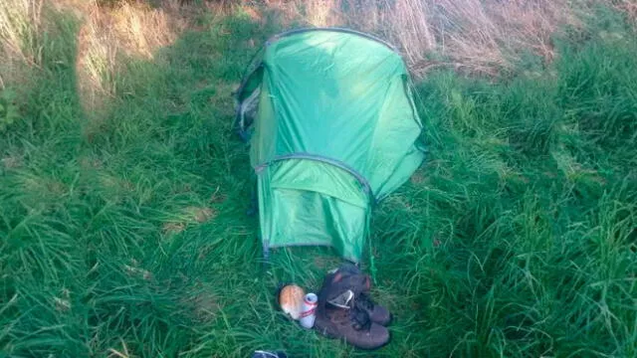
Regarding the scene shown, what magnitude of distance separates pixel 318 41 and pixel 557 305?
2938 millimetres

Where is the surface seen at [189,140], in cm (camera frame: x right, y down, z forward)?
(-120, -36, 443)

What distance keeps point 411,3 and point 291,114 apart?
323 centimetres

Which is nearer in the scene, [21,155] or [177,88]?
[21,155]

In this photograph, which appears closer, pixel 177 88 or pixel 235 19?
pixel 177 88

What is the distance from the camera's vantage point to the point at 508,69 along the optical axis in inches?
205

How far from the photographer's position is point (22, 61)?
4.47m

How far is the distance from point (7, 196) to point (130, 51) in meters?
2.58

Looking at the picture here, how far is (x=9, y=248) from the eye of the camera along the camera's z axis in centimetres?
287

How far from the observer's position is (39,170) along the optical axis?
3574 millimetres

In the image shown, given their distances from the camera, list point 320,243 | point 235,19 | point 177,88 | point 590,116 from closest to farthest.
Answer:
point 320,243
point 590,116
point 177,88
point 235,19

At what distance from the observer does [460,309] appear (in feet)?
9.52

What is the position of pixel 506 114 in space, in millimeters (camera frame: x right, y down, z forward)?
(1820, -623, 4629)

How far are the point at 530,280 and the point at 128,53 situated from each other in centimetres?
458

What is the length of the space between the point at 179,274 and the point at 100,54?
2.71m

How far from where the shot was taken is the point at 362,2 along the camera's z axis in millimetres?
6633

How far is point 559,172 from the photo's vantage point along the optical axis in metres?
3.68

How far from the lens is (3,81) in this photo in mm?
4156

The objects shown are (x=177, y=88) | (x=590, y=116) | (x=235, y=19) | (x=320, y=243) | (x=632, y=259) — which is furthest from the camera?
(x=235, y=19)

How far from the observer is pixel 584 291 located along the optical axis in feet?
8.20

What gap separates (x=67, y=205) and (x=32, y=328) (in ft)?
3.40

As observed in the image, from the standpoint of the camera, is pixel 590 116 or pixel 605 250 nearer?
pixel 605 250

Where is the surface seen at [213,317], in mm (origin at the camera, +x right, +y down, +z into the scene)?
(-635, 840, 2887)
